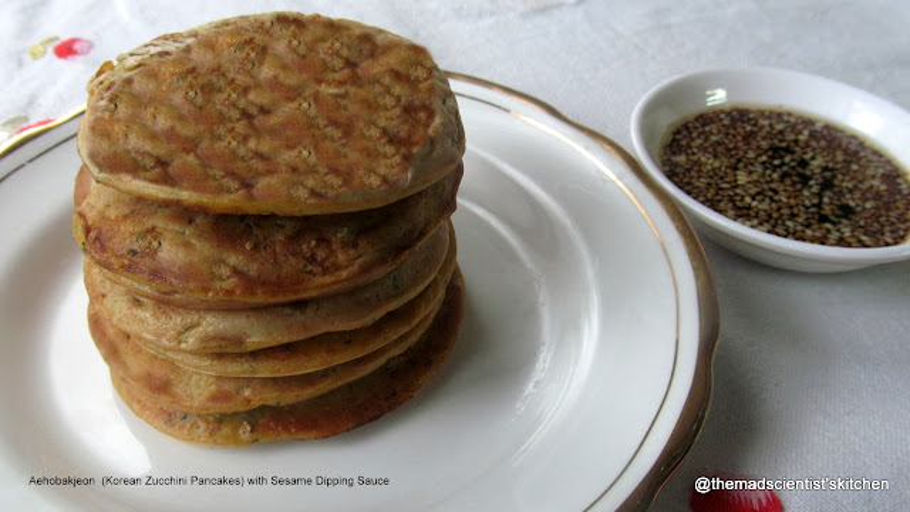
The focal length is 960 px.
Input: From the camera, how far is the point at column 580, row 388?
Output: 24.3 cm
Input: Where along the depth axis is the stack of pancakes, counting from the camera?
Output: 21.0 cm
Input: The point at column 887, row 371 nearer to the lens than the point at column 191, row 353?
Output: No
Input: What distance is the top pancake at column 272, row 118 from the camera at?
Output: 21.3 cm
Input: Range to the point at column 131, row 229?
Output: 20.9 cm
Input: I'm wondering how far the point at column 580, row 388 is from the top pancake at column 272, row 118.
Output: 10.2 cm
